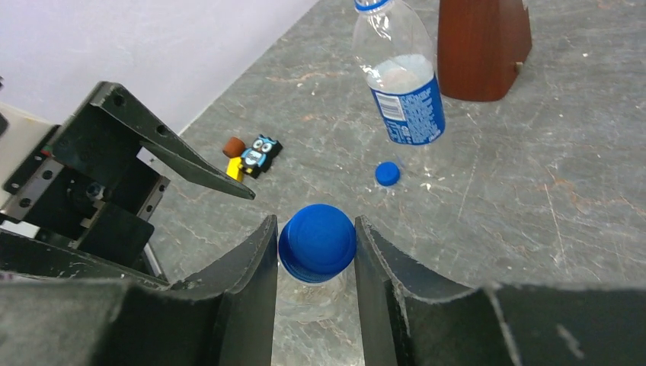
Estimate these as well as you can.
[request] If y grows downward from the top of the photo, does the yellow block at column 236, row 160 have a smaller y than the bottle at column 393, row 49?
[reply] No.
[request] Comparing closeness to the camera, which of these claims is accurate: the blue cap at column 317, row 242 is nearer or the bottle at column 393, row 49 is nearer?
[reply] The blue cap is nearer.
[request] Is it false that the yellow block at column 236, row 160 is closer to the camera than the blue cap at column 317, row 242?
[reply] Yes.
[request] If a crop box centered on the yellow block at column 236, row 160 were slid until it was centered on the bottle at column 393, row 49, would it slide left or right?
[reply] Right.
[request] If you convert top-origin pixel y to y-up coordinates using y' = height - y, which has the larger y', the yellow block at column 236, row 160 or the blue cap at column 317, row 242?
[reply] The yellow block.
